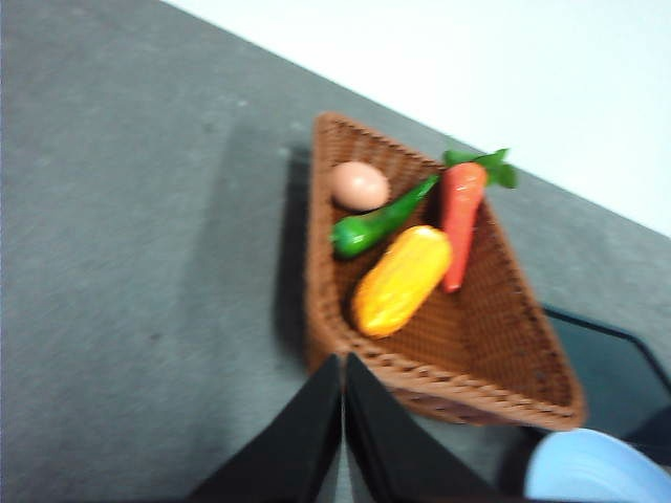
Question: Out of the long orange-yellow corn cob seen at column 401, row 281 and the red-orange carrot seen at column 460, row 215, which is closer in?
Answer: The long orange-yellow corn cob.

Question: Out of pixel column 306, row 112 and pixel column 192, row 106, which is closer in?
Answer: Pixel column 192, row 106.

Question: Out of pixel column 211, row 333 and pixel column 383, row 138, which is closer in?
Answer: Pixel column 211, row 333.

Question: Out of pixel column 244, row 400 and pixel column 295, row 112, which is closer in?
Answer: Pixel column 244, row 400.

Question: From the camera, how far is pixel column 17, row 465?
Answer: The depth is 0.196 m.

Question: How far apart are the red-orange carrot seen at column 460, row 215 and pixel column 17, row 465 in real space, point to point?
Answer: Around 0.373 m.

